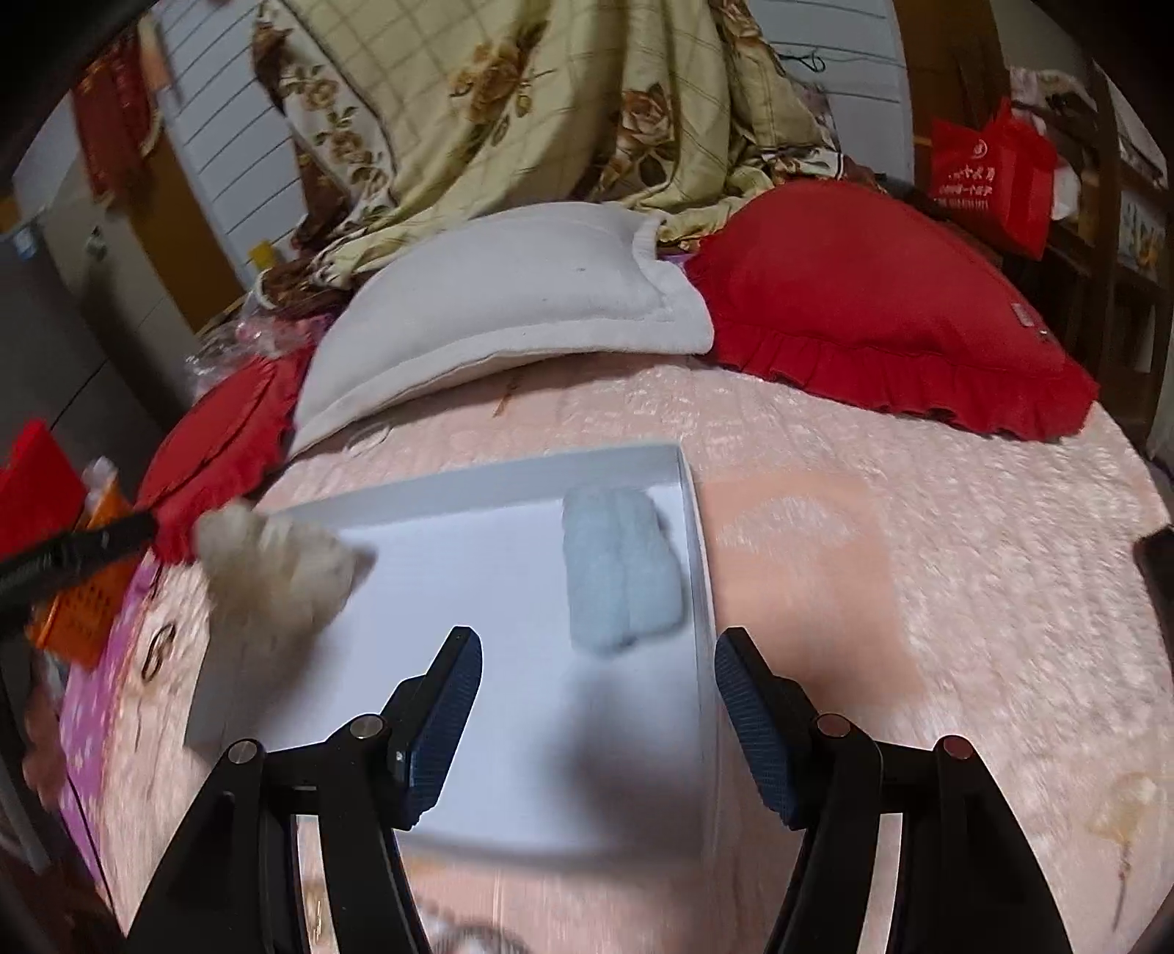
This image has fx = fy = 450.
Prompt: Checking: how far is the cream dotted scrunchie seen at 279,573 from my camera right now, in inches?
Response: Its depth is about 9.3 inches.

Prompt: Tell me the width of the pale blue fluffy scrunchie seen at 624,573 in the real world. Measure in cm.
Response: 5.2 centimeters

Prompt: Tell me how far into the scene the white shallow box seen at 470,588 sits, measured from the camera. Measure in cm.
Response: Maybe 25.3 centimeters.

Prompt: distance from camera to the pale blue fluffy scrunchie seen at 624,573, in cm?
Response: It's about 19.4 centimeters away.

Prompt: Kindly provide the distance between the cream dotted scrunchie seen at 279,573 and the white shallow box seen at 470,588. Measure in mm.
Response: My estimate is 129 millimeters.

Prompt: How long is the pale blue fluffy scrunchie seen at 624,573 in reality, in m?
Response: Approximately 0.075 meters.

